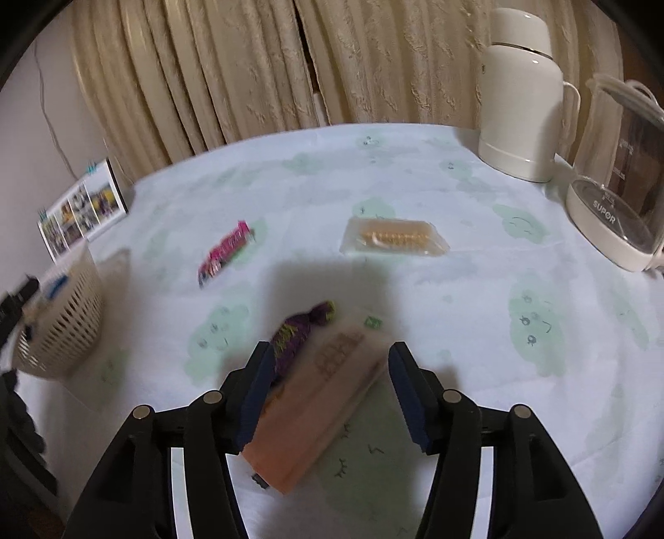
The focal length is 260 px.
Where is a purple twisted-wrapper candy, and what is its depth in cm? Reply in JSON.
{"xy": [301, 332], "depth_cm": 15.0}
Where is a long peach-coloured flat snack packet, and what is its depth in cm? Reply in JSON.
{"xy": [320, 411], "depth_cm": 11.7}
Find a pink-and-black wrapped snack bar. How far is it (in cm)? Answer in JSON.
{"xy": [226, 253], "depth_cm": 21.4}
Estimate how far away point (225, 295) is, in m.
0.194
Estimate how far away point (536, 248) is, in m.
0.168
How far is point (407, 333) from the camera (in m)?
0.147
